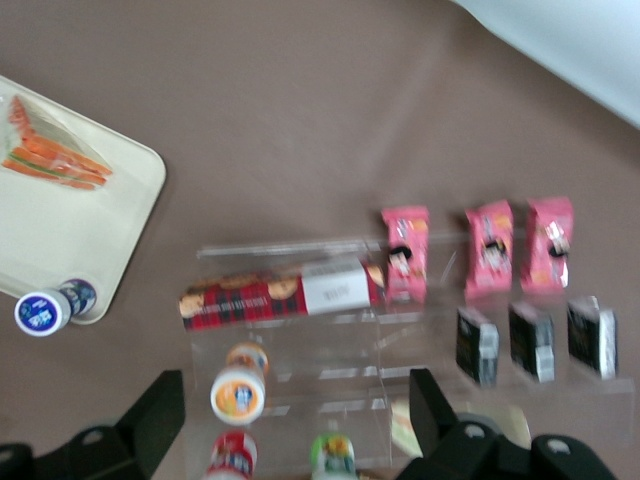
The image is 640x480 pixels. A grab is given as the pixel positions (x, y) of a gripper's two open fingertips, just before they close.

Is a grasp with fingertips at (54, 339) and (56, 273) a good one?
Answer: Yes

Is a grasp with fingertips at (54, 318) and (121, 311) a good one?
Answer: No

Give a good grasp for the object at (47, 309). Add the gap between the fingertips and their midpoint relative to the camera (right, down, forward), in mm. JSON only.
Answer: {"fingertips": [[39, 280], [68, 333]], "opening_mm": 75, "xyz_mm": [-346, 85, 488]}

